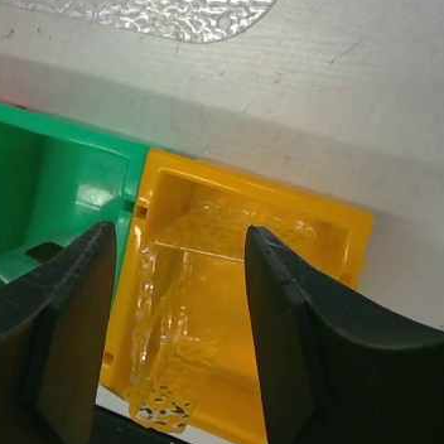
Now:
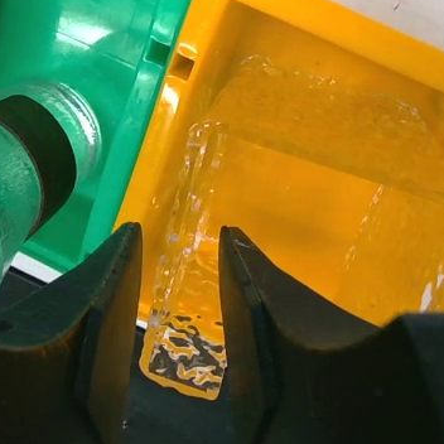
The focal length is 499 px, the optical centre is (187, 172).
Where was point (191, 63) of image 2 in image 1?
[145, 210]
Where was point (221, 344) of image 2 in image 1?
[189, 402]
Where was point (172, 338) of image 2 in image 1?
[154, 399]
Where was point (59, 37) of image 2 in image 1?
[76, 203]
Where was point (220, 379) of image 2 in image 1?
[185, 421]
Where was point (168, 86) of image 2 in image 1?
[135, 225]
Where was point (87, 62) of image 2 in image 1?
[95, 218]
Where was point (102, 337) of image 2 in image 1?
on the gripper
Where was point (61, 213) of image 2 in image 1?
hidden
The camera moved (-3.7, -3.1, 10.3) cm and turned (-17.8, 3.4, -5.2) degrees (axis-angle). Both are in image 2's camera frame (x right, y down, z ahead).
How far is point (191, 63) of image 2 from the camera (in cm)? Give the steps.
Match in image 1: (145, 210)
Lens distortion: small
Corrected for the turn = (145, 210) rotated by (17.8, -3.4, 5.2) degrees = (117, 47)
Shift in x = 117 − 191 = -74 px
Pixels from centre = 117 − 187 = -70 px
Depth = (focal length × move right − pixels from centre × move ahead) ÷ shift = (499 × (-3.7) − (-70) × 10.3) ÷ (-74) = (-1846.3 − (-721)) ÷ (-74) = -1125.3 ÷ (-74) = 15.2 cm
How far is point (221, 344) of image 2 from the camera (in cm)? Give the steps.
Match in image 1: (189, 402)
Lens distortion: small
Corrected for the turn = (189, 402) rotated by (17.8, -3.4, 5.2) degrees = (148, 231)
Shift in y = 231 − 344 = -113 px
Pixels from centre = 231 − 172 = 59 px
Depth = (focal length × move down − pixels from centre × move ahead) ÷ shift = (499 × (-3.1) − 59 × 10.3) ÷ (-113) = (-1546.9 − 607.7) ÷ (-113) = -2154.6 ÷ (-113) = 19.1 cm
